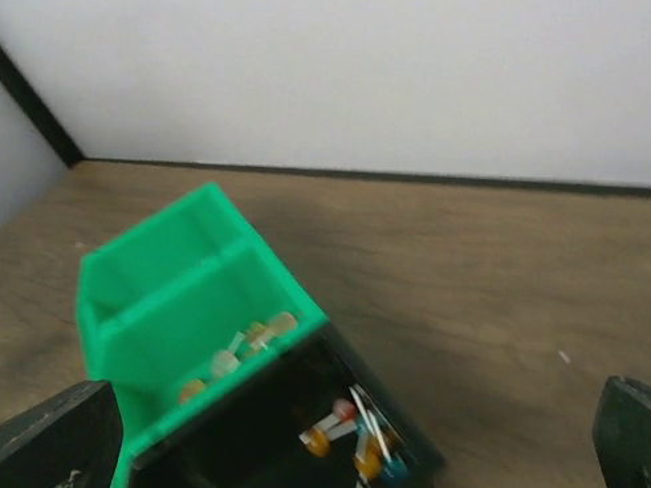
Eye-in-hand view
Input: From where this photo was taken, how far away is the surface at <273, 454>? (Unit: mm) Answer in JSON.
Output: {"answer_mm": 361}
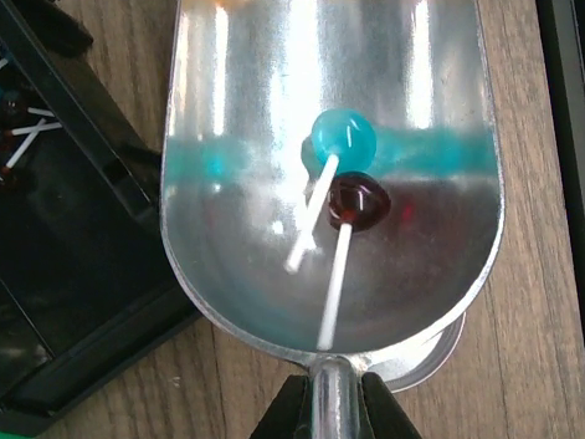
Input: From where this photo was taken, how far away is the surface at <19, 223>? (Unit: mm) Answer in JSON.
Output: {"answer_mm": 254}
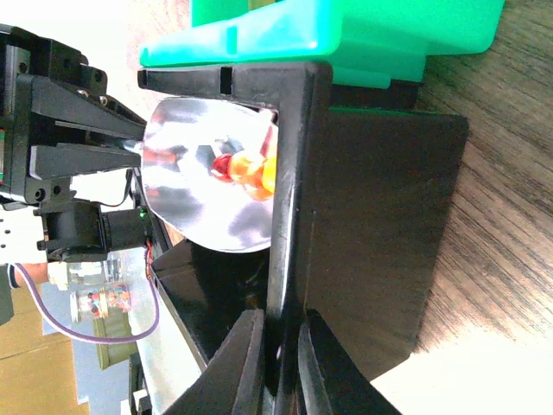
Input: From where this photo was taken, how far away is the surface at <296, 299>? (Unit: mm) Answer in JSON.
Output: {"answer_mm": 74}
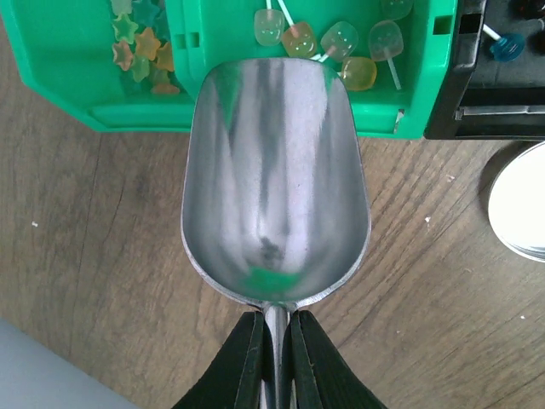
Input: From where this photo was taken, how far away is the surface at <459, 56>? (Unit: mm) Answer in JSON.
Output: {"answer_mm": 135}
